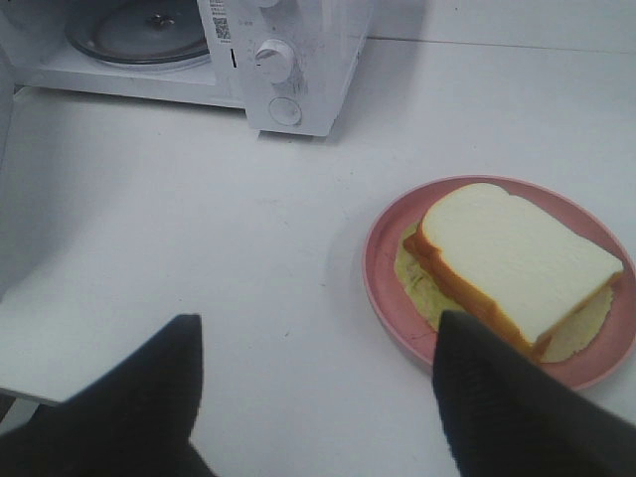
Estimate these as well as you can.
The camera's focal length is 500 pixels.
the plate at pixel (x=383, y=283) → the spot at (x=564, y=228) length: 0.15m
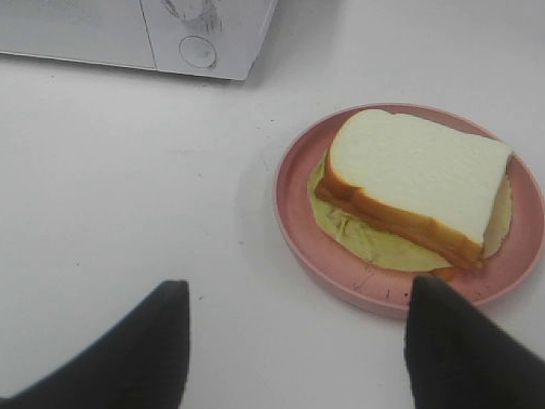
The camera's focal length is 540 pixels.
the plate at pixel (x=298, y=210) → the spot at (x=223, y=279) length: 0.08m
